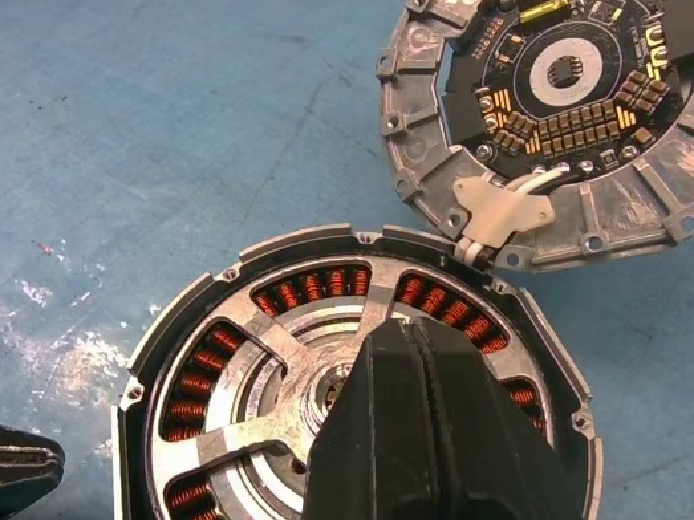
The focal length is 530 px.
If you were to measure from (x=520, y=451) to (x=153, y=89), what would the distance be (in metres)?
0.216

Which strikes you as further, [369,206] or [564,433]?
[369,206]

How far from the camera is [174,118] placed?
0.703 ft

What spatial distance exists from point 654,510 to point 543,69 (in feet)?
0.354

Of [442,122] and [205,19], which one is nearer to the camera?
[442,122]

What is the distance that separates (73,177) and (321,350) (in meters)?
0.139

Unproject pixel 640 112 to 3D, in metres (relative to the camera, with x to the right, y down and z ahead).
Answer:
(0.065, -0.033, 0.116)

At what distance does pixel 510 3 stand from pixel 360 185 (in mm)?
77

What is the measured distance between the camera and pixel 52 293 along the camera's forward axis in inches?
6.49

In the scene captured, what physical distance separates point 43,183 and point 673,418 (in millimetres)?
218

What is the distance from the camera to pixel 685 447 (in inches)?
5.04

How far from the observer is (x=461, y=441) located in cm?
6.3

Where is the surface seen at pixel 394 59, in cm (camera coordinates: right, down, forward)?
(1.3, -5.3, 13.9)

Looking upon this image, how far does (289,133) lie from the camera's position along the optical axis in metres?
0.206

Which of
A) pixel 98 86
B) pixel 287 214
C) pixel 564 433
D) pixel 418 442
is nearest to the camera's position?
pixel 418 442

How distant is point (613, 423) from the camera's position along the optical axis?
0.435 ft

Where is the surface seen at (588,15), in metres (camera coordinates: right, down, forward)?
(0.056, -0.057, 0.123)

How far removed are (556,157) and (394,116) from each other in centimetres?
4.2

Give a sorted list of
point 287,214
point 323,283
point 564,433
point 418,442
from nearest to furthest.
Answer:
1. point 418,442
2. point 564,433
3. point 323,283
4. point 287,214

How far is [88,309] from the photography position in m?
0.161

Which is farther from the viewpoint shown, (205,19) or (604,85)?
(205,19)

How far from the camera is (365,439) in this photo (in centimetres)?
6.4

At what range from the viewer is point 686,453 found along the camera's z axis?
0.127 m
